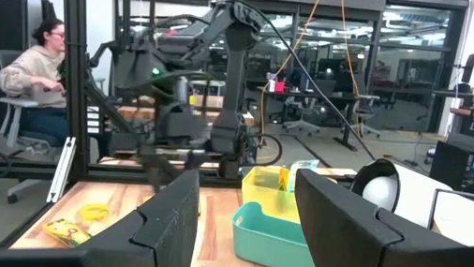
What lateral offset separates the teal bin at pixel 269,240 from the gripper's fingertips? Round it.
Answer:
5 cm to the right
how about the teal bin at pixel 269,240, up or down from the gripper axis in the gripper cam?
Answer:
down
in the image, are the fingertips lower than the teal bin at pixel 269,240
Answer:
no
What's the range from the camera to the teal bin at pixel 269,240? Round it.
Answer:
roughly 44 cm
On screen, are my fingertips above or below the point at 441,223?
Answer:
above
